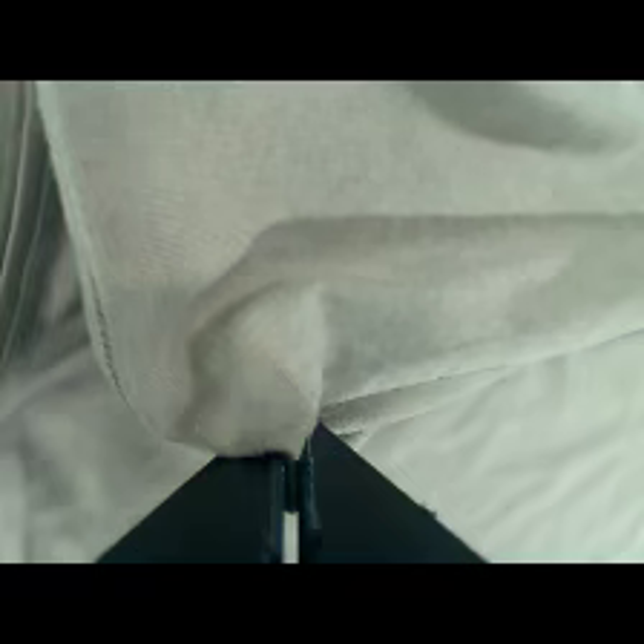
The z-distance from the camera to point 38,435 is 17.5 cm.
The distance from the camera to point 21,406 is 17.1 cm.
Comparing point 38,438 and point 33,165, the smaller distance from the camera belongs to point 33,165.
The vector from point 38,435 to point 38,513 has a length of 2.2 cm.
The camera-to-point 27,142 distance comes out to 14.3 cm.
